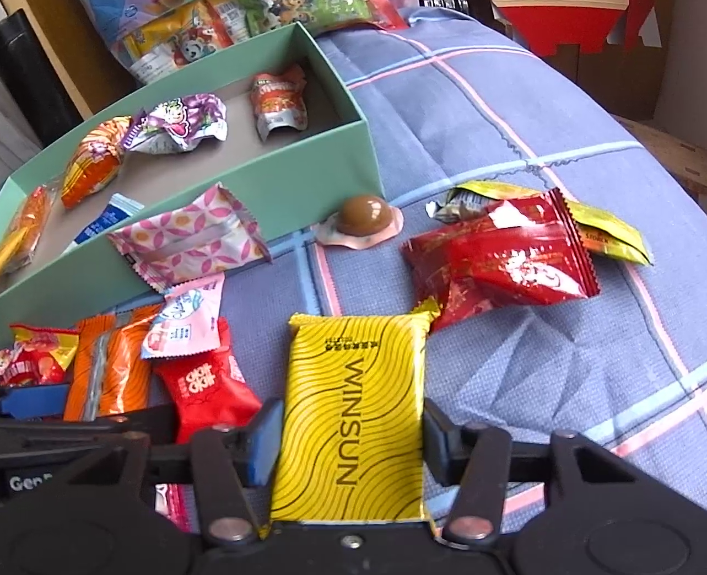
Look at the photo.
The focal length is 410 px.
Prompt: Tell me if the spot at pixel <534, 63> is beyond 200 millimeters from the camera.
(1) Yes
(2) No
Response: 1

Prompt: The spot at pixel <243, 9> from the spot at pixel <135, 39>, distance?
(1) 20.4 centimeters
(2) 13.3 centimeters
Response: 2

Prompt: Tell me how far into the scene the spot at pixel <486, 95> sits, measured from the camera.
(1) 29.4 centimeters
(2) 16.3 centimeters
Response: 1

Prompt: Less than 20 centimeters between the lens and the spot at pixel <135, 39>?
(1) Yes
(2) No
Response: 2

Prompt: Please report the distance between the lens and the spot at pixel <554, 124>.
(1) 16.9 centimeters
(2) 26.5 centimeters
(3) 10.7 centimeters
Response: 2

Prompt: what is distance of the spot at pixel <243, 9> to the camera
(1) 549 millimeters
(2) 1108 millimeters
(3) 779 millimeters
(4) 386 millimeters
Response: 4

